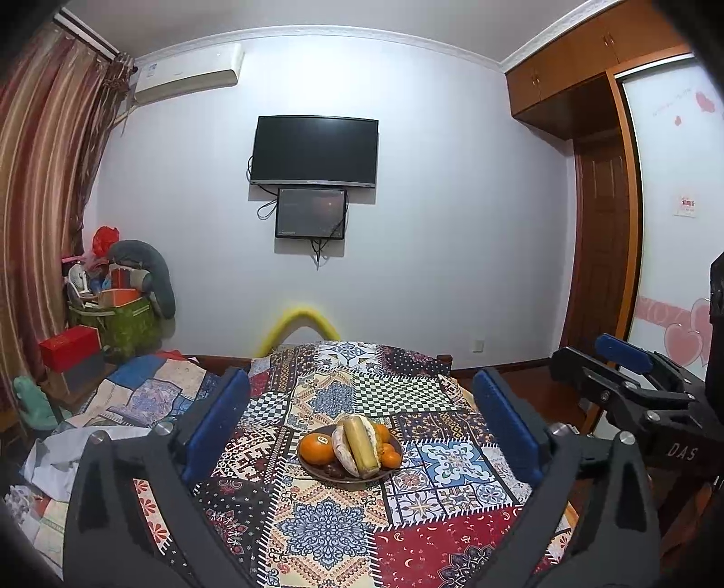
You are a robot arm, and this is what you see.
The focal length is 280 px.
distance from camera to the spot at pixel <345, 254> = 1.64 m.
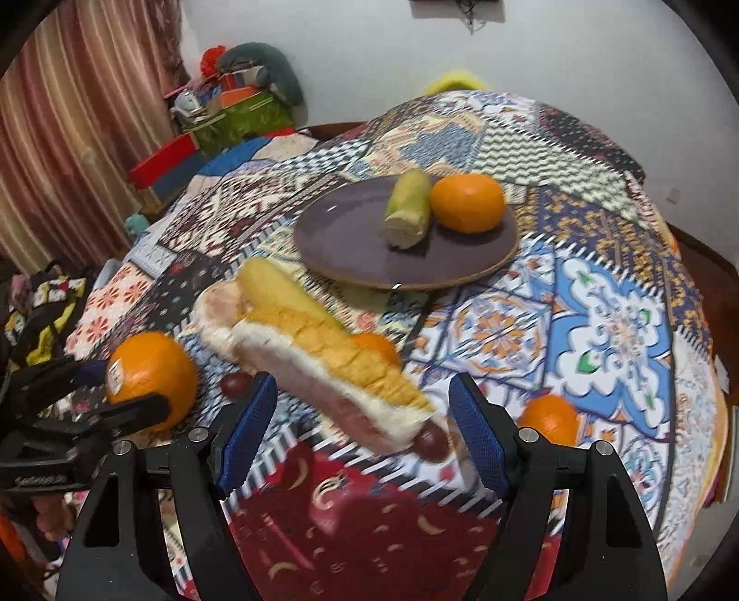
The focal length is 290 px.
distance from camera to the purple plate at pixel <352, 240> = 0.24 m.
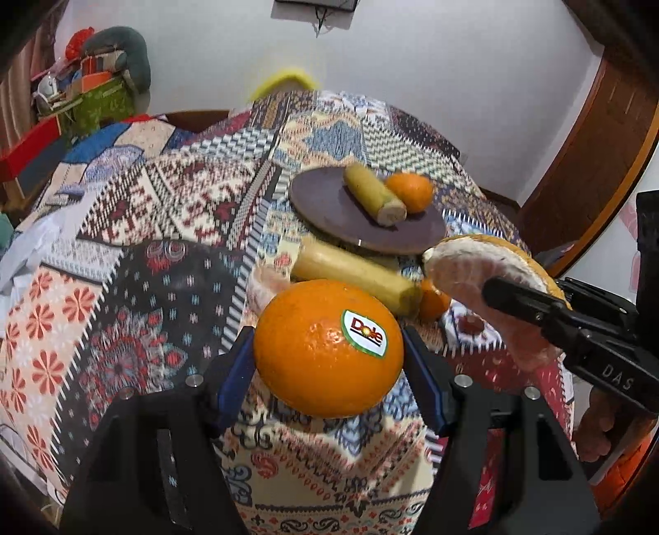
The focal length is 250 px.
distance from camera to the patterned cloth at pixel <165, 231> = 0.20 m.
